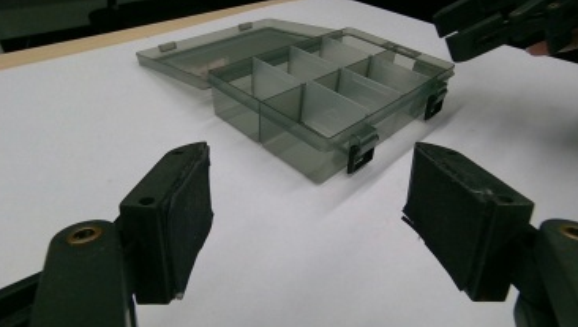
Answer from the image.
the depth at the spot at pixel (532, 316), in millimeters? Answer: 67mm
Where along the depth axis is the spot at pixel (430, 308), counting from the camera, in millimeters? Answer: 178mm
How far is the spot at pixel (441, 130) from the spot at pixel (532, 316), in millimeters? Answer: 273mm
Need to know the nearer one: the spot at pixel (340, 144) or the spot at pixel (441, 130). Answer: the spot at pixel (340, 144)
Can you tell how far the spot at pixel (460, 52) is from the camera, in millimeters? Answer: 284mm
How much distance lies between the spot at pixel (294, 138) and the spot at pixel (430, 308), point to point, in millimeters? Answer: 135mm
Quick one: depth of the spot at pixel (400, 190), in millimeters? Answer: 248mm
